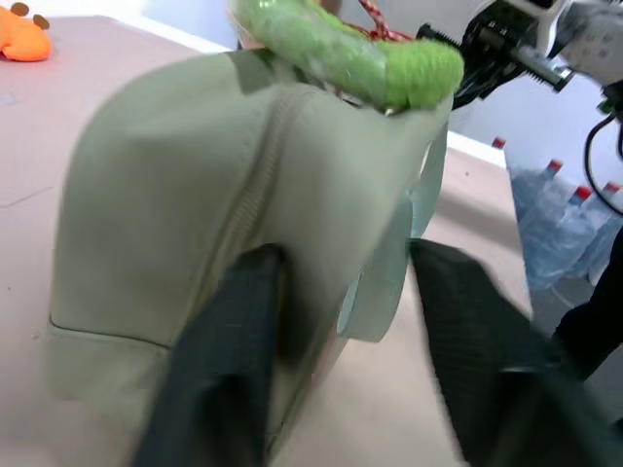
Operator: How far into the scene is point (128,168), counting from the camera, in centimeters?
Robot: about 9.7 cm
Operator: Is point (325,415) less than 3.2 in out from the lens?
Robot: no
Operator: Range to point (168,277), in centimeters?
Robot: about 10.7 cm
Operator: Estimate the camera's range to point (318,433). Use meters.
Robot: about 0.192 m
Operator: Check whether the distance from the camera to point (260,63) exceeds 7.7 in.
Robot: no
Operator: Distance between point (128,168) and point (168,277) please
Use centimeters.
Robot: about 3.1 cm
